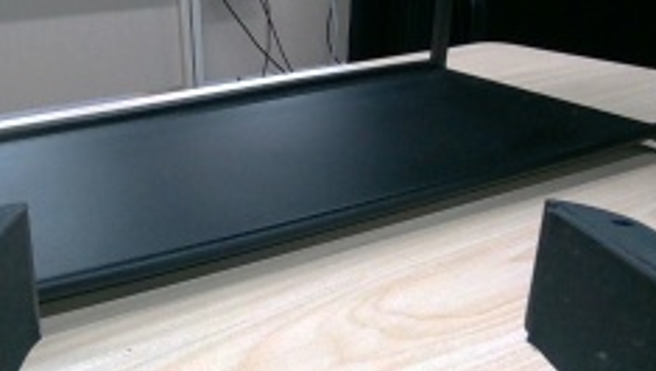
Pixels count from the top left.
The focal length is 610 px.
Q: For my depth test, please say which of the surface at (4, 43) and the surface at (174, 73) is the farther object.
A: The surface at (174, 73).
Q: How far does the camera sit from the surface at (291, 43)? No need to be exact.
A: About 1.7m.
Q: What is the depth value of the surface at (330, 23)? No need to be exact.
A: About 1.7m.
